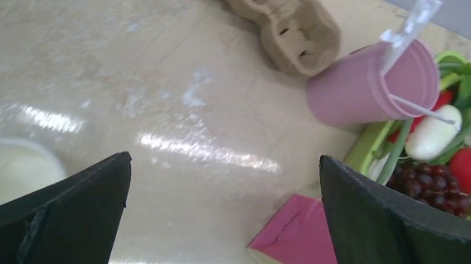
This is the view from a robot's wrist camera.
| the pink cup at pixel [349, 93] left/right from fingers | 15.6 cm to the right |
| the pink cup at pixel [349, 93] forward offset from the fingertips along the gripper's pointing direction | 22.3 cm |
